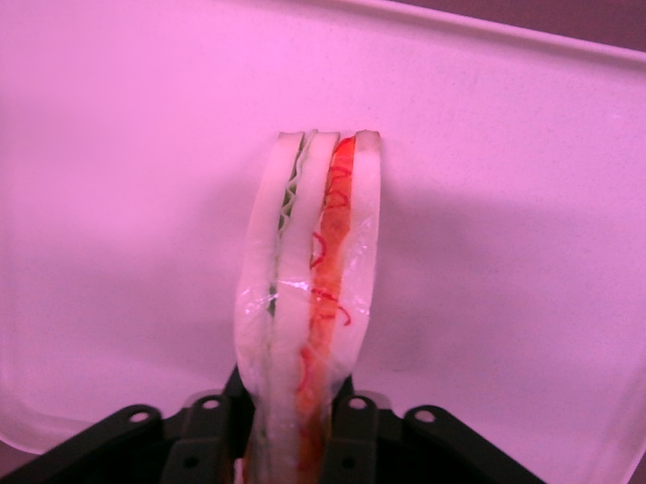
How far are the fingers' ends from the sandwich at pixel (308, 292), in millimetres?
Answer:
55
